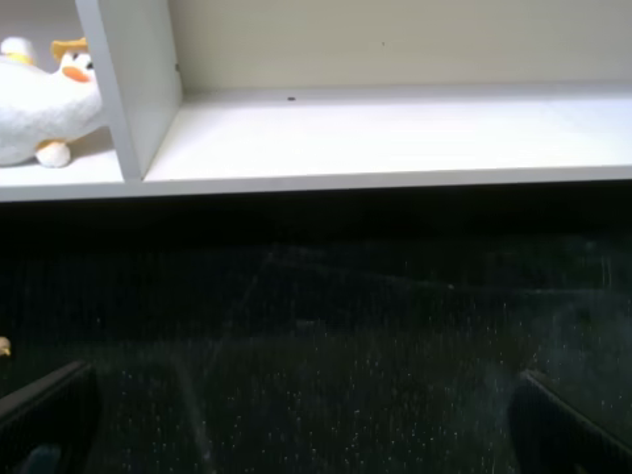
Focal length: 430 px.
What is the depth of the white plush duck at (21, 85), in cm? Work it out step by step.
Actual span: about 8.6 cm
Opposite edges: (21, 38), (21, 161)
Span in pixels = 161 - 38 = 123 px
Distance = focal length * actual span / span in pixels = 430 * 8.6 / 123 = 30.1 cm
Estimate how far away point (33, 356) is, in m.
0.289
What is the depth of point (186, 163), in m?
0.315
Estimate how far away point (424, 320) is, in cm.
31.3
